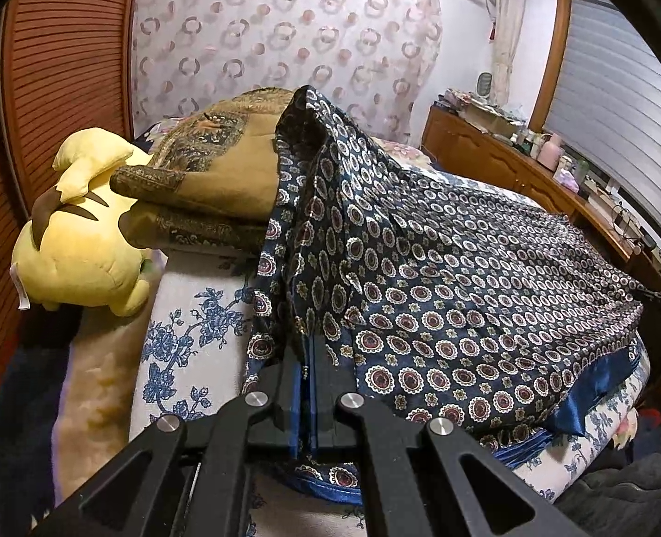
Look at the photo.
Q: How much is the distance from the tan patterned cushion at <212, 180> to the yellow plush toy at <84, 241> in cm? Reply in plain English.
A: 28.1 centimeters
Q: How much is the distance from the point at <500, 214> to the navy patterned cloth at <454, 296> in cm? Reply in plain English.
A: 23.2 centimeters
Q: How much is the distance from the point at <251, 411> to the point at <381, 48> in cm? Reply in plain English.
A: 226.3 centimeters
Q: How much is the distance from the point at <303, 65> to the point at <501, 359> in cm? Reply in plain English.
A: 207.4 centimeters
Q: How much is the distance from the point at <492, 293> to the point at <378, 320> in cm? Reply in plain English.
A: 12.2 centimeters
